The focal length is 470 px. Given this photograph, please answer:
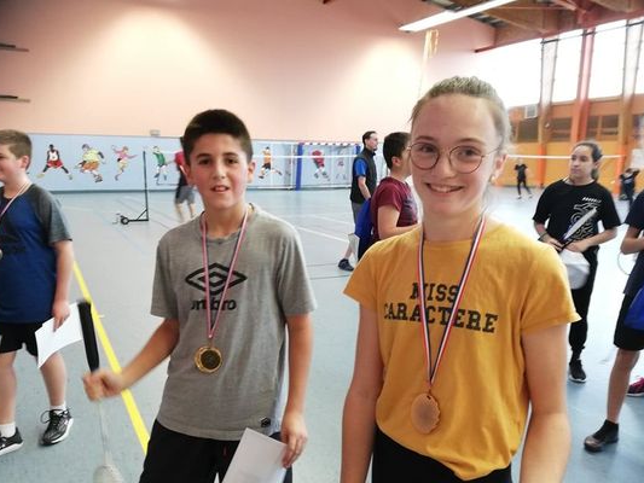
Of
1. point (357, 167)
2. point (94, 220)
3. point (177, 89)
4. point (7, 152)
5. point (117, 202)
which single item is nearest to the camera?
point (7, 152)

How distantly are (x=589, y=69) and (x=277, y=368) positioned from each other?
24387 millimetres

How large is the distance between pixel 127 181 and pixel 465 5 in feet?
49.6

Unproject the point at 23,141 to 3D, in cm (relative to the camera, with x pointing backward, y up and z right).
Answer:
(-274, 59, -177)

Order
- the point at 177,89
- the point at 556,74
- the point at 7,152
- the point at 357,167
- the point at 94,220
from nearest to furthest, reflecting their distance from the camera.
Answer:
the point at 7,152
the point at 357,167
the point at 94,220
the point at 177,89
the point at 556,74

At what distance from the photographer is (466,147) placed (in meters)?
1.11

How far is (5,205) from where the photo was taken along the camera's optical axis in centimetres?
264

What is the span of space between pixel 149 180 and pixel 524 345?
19.6m

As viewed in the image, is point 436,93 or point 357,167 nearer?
point 436,93

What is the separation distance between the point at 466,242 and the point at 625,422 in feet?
9.95

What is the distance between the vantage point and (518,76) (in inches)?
969

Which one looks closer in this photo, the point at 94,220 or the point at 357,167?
the point at 357,167

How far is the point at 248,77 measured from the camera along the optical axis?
19.6m

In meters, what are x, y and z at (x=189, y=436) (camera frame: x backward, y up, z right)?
(-1.61, -0.67, -0.46)

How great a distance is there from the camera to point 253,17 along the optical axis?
19.4m

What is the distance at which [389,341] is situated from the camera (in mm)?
1254

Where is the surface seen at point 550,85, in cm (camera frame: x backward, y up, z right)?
(-2306, 760, 1108)

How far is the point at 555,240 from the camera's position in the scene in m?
3.74

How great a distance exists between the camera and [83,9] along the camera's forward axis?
1672 centimetres

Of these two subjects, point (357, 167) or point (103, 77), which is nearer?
point (357, 167)

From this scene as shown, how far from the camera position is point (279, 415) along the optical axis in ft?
5.70

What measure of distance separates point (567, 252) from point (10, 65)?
18681 mm

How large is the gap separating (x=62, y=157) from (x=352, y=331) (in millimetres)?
16165
